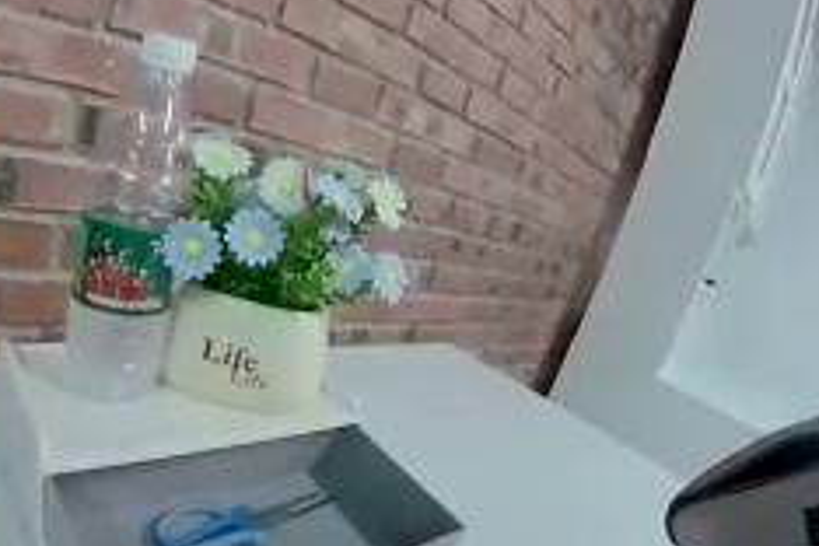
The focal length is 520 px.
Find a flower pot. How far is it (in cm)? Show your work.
Pixel: (253, 358)
Endpoints: (237, 403), (256, 307)
Size in the image = sqrt((256 - 237)^2 + (403 - 307)^2) = 98 px
Physical size ≈ 6.9 cm
Depth = focal length * physical size / size in the image = 520 * 6.9 / 98 = 36.6 cm
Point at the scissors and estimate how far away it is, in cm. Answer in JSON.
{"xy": [215, 544], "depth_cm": 31.8}
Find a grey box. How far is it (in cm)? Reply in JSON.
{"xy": [386, 526], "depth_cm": 38.0}
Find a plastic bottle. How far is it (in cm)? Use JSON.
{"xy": [120, 295], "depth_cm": 30.1}
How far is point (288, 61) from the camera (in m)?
0.556
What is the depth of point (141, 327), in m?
0.320
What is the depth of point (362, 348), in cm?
80.6
